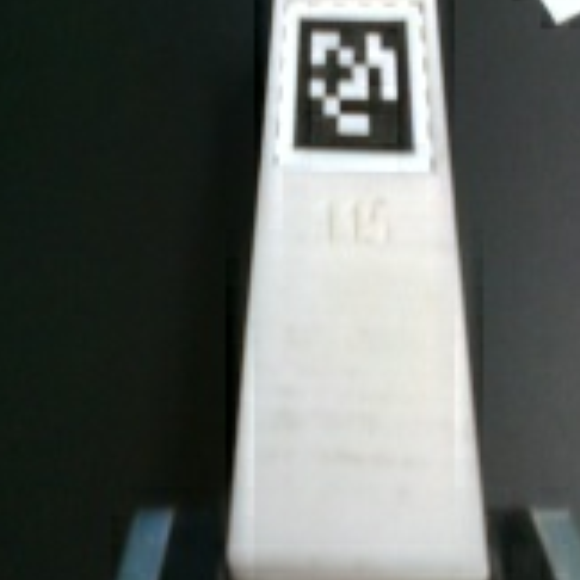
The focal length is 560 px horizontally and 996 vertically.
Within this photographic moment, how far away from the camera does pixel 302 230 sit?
0.079 meters

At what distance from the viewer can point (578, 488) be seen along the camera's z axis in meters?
0.104

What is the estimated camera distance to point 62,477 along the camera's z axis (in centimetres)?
11.1

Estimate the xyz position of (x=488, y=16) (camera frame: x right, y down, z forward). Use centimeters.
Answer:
(5.5, -4.3, 15.2)

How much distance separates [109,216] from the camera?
134 millimetres

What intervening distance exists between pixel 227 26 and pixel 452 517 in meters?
0.113

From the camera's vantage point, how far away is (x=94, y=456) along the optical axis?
0.369ft

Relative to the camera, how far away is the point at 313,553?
6.5 cm

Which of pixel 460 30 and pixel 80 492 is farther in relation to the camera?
pixel 460 30

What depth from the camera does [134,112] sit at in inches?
5.75

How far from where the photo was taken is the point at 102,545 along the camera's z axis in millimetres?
106

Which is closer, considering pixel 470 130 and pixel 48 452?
pixel 48 452

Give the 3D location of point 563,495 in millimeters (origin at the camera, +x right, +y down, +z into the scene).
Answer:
(51, 22, 104)

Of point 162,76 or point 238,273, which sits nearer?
point 238,273

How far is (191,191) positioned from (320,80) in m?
0.055

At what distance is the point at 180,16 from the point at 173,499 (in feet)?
0.273

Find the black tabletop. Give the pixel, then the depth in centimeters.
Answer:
(73, 252), 13.1 centimeters

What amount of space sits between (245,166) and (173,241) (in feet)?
0.067
